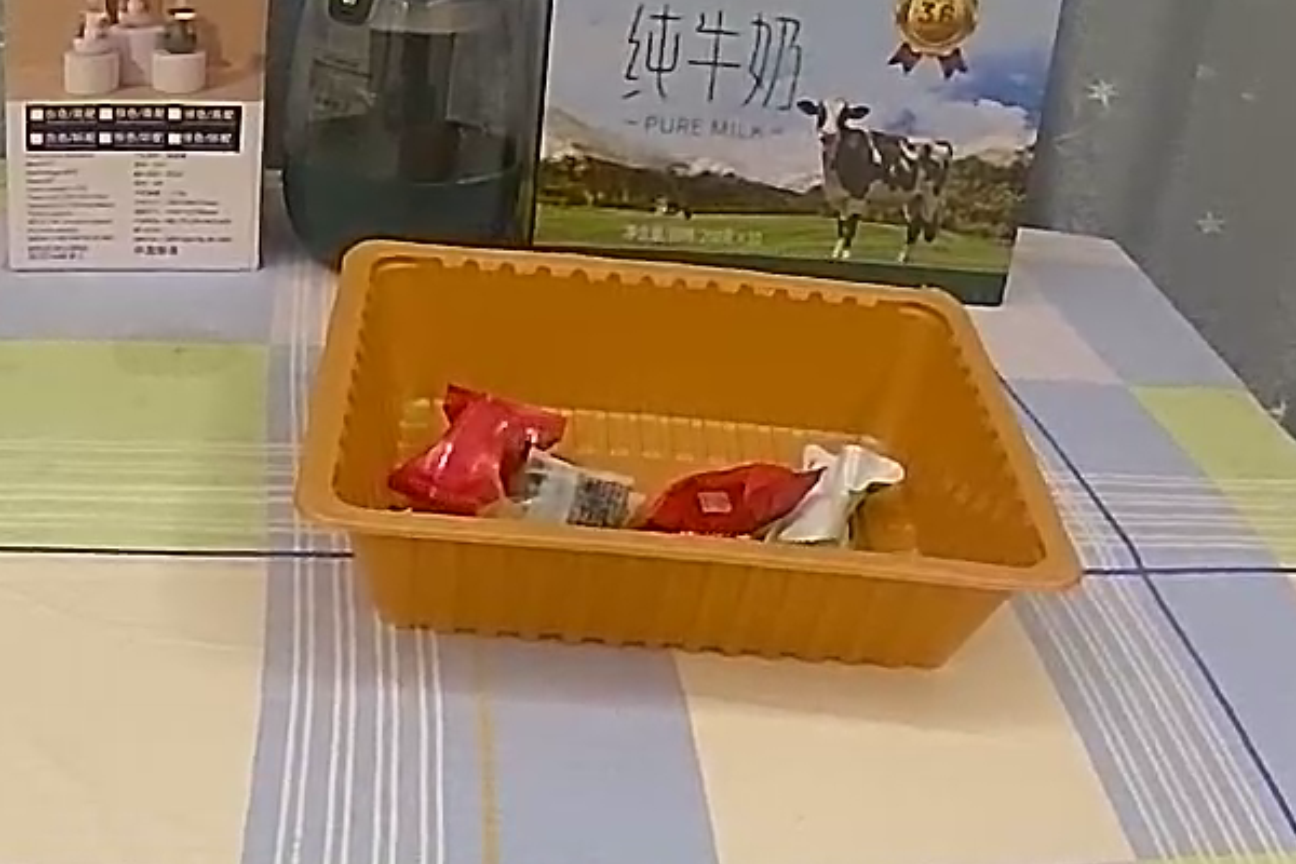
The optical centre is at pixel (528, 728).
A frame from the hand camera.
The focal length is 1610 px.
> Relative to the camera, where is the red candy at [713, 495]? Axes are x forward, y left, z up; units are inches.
[24.6, -3.7, 1.9]
